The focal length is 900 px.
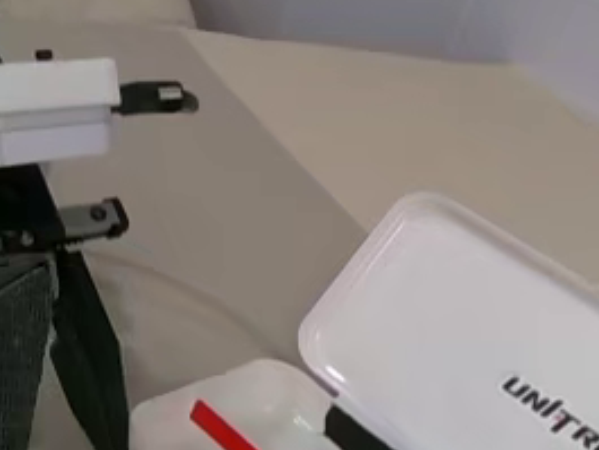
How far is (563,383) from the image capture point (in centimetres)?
31.5

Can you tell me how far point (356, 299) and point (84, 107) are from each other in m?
0.14

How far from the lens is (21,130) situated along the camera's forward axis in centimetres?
24.3

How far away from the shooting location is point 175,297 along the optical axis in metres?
0.42

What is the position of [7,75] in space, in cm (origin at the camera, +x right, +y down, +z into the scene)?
(-8.0, -4.1, 24.4)

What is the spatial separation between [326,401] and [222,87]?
389mm

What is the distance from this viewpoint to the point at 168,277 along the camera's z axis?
0.44m

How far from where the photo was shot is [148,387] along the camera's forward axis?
0.36 metres

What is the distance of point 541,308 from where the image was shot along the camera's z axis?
328mm

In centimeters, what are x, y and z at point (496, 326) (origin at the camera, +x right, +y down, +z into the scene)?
(7.2, 3.8, 33.1)

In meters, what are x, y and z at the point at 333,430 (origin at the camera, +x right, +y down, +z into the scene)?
(0.013, 0.077, 0.335)

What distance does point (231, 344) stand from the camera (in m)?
0.41

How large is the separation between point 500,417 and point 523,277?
0.05 meters

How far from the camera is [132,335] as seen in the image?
39.0cm

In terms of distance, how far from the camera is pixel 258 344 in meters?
0.41
